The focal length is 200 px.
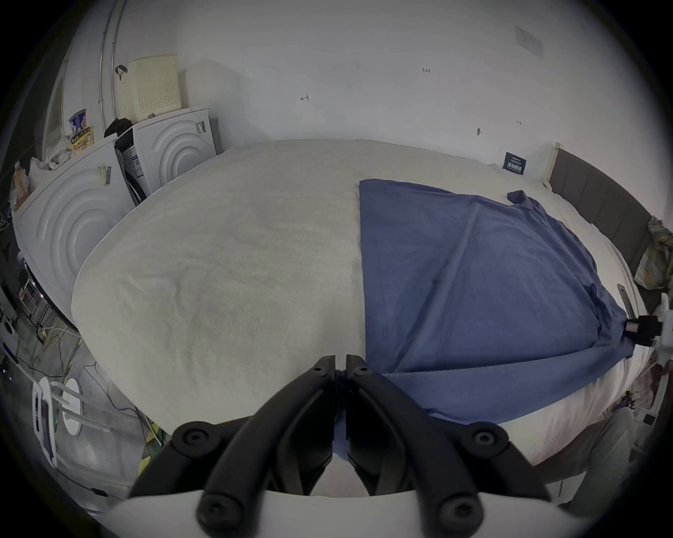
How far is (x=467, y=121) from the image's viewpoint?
2.417ft

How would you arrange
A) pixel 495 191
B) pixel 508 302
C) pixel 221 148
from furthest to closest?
pixel 221 148 > pixel 495 191 > pixel 508 302

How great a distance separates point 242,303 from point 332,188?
0.29 metres

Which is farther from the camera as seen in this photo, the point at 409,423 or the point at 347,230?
the point at 347,230

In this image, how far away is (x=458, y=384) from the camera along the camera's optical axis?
0.12m

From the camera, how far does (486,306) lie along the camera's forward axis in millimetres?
187

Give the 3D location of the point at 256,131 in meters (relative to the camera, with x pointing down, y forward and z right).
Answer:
(-0.874, 1.002, -0.506)

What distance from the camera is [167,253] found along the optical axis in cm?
26.3

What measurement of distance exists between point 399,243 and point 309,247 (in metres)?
0.12

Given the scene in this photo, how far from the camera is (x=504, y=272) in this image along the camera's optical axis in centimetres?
22.2

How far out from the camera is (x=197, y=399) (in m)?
0.12

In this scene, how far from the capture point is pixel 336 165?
1.650 feet

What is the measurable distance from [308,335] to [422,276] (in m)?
0.14

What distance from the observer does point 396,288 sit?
21.1 cm

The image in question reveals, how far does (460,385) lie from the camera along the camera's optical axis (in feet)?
0.39

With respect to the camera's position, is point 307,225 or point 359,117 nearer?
point 307,225

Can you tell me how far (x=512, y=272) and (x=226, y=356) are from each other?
0.38 metres

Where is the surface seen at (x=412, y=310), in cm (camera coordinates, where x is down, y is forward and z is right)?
(4.1, 19.0, 7.6)

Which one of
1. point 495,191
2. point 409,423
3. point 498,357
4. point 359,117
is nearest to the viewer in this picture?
point 409,423

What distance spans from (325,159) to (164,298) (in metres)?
0.56

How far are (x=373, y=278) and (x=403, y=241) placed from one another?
0.278ft

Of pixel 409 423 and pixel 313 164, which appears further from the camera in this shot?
pixel 313 164

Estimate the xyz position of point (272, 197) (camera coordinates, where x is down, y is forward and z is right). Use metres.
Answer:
(-0.144, 0.369, -0.129)
